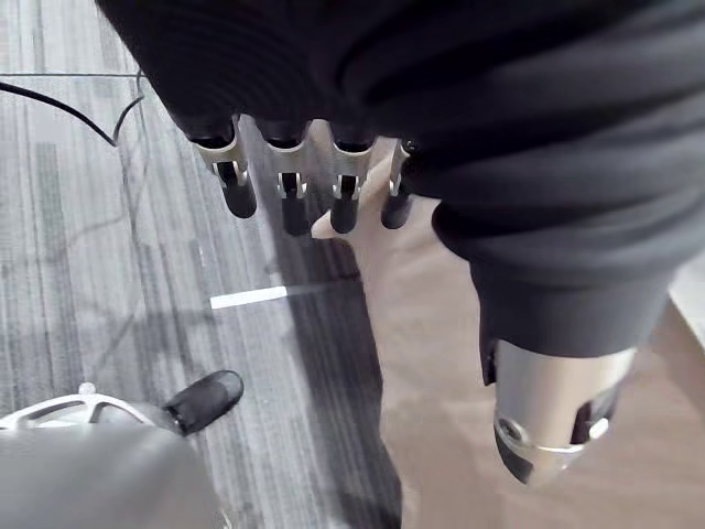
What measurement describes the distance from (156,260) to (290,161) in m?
0.52

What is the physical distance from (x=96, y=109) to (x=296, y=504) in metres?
0.77

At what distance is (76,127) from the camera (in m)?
0.58

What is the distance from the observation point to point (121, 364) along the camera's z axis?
0.51 m

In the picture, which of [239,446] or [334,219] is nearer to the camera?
[334,219]

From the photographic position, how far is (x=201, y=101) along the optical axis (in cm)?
8.2

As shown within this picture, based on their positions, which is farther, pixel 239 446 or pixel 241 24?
pixel 239 446

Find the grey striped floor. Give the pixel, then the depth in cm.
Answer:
(88,276), 53.0 cm

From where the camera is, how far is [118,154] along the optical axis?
1.948 feet

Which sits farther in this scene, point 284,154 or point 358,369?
point 358,369

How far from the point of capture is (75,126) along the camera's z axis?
58.2 centimetres

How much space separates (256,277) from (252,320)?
0.260 feet

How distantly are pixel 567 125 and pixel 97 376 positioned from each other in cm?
63.9

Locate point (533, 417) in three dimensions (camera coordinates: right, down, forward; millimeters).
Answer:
(37, 31, 72)

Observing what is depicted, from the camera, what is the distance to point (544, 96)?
0.04 m

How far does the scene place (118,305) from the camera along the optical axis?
0.53 metres

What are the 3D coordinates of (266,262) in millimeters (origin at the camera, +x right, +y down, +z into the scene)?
(-179, -23, 629)

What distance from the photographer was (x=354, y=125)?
0.244ft
